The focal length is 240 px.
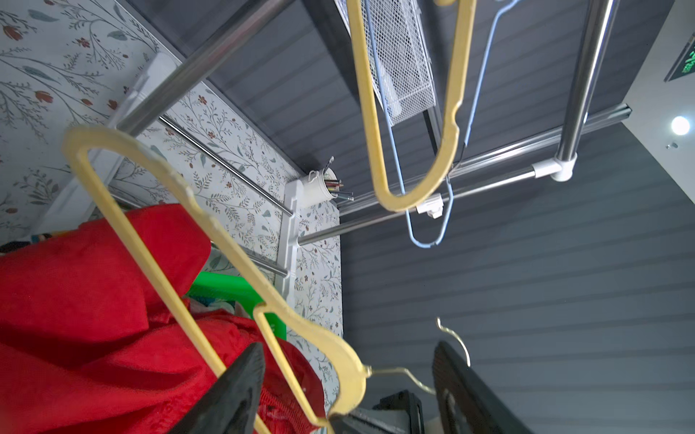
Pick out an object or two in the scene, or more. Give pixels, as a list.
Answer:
- gold wire hook [411,377]

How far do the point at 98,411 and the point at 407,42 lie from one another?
1.976 ft

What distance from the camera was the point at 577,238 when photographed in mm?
626

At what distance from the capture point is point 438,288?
2.432 feet

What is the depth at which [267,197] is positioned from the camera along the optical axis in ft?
1.917

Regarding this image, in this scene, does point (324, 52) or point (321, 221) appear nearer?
point (324, 52)

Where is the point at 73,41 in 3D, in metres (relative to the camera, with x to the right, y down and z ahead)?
(-0.393, -0.236, 0.349)

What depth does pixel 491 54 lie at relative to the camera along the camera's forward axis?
1.820 ft

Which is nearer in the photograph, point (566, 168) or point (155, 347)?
point (155, 347)

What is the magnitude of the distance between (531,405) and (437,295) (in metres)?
0.296

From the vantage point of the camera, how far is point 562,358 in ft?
1.809

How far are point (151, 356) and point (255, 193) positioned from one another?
1.454 feet

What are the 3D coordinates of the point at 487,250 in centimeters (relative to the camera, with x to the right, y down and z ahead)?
(41.3, 9.5, 71.9)

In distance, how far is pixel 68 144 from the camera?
130 millimetres

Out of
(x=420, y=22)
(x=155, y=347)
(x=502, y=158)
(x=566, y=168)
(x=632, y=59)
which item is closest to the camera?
(x=155, y=347)

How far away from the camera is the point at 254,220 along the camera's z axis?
571 mm

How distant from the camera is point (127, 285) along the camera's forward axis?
0.180 metres

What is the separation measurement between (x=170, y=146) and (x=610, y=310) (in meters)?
0.966
